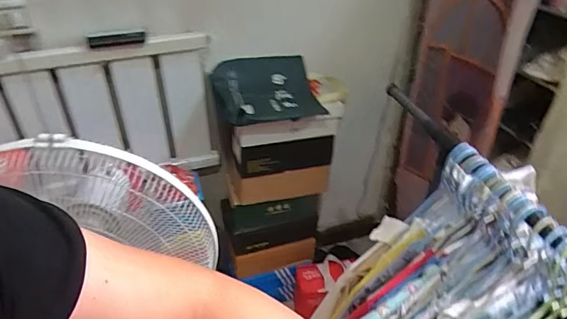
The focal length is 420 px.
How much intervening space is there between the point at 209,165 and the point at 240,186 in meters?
0.149

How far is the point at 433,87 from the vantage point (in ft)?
4.975

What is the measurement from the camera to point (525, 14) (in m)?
1.067

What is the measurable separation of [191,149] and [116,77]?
34.3cm

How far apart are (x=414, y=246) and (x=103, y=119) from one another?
987 mm

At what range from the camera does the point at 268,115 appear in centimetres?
126.8

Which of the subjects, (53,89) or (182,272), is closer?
(182,272)

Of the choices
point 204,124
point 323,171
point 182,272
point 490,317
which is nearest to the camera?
point 182,272

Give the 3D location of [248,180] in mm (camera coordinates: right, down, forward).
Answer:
(-116, 70, 1402)

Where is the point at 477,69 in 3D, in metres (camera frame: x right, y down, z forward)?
(0.644, -0.297, 1.409)

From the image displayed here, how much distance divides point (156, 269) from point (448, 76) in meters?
1.346

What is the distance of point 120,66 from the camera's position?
1.208 m

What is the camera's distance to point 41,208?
11.66 inches

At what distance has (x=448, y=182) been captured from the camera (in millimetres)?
698

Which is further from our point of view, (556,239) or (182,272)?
(556,239)

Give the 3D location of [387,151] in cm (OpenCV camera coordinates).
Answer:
(44.5, -3.4, 183.1)

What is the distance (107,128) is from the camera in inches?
50.63

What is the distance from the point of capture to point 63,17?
120.8 cm

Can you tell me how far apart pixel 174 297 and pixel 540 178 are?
1.227 meters

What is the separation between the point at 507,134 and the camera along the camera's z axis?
1277mm

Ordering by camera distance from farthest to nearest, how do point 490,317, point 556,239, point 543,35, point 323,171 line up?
point 323,171
point 543,35
point 490,317
point 556,239

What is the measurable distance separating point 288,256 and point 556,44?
1.112 m

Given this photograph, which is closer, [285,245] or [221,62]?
[221,62]
